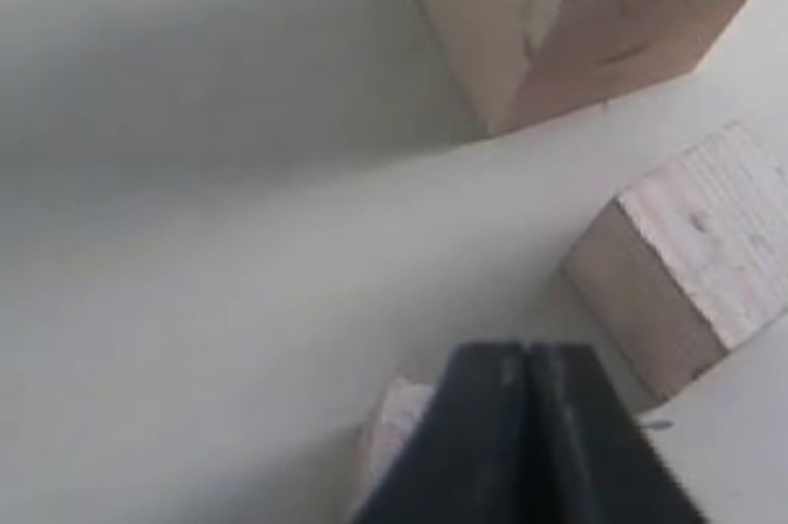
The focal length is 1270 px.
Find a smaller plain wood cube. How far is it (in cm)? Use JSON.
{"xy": [711, 246], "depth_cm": 33.7}
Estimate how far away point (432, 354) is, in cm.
35.4
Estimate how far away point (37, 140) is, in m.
0.354
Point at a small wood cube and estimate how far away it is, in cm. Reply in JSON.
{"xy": [543, 34], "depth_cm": 34.2}
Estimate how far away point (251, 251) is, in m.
0.355
